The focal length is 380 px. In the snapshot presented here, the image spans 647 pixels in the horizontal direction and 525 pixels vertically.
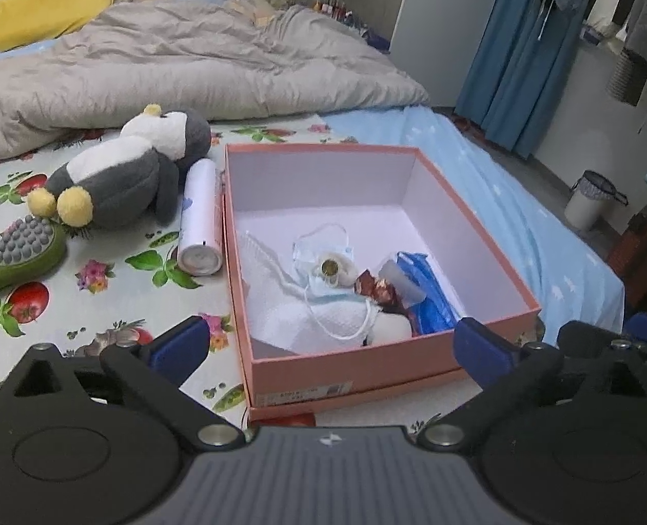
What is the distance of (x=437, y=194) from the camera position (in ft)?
1.79

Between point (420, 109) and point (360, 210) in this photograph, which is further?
point (420, 109)

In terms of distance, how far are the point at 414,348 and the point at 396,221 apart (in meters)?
0.33

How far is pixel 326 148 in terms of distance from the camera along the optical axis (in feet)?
1.80

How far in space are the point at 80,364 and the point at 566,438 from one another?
0.11 metres

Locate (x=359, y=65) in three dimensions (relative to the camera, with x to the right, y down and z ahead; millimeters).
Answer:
(104, -569, 1007)

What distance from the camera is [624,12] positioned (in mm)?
892

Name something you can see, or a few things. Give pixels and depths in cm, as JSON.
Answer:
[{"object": "label", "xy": [301, 393], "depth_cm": 33.8}, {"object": "box", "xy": [348, 371], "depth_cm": 32.9}]

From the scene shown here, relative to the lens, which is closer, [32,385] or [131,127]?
[32,385]

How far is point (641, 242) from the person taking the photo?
47.21 inches

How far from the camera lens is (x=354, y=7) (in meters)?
1.90

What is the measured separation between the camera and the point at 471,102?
2305 millimetres

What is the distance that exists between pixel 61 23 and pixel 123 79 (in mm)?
1030

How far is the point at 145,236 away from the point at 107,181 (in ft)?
0.37

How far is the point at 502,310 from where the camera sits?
42.7 centimetres

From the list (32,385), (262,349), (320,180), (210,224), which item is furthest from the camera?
(320,180)

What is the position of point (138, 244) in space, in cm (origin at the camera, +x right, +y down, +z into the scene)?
(-26.1, -2.1, 49.9)

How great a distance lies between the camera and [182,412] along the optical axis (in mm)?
68
